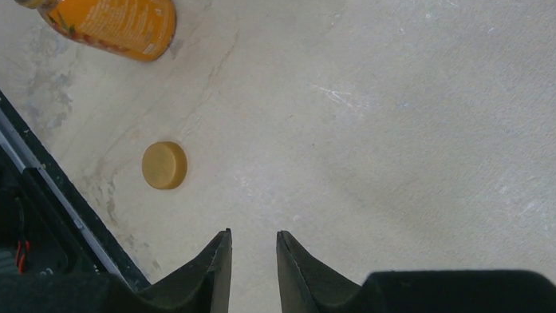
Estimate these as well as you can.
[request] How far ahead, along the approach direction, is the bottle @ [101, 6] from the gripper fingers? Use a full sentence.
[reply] Along the tool axis, the bottle @ [101, 6] sits beyond the tool tip by 0.154 metres.
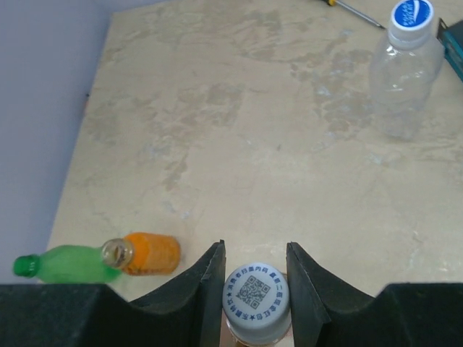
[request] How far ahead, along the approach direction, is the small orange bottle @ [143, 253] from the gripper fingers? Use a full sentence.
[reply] Along the tool axis, the small orange bottle @ [143, 253] sits beyond the tool tip by 0.170 metres.
